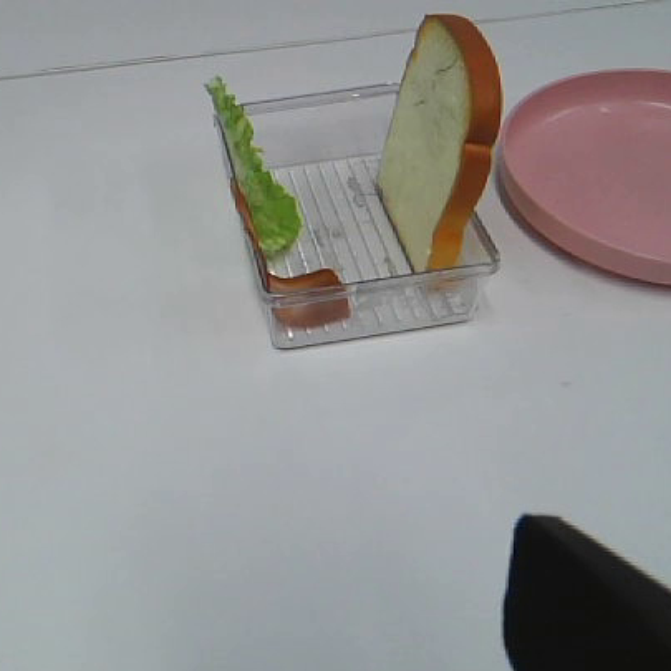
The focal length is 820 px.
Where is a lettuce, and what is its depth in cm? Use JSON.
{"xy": [275, 207], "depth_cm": 53.3}
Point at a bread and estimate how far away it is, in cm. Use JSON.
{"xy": [448, 106], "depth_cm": 44.6}
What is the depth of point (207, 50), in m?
0.70
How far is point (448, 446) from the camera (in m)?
0.43
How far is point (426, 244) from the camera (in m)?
0.49
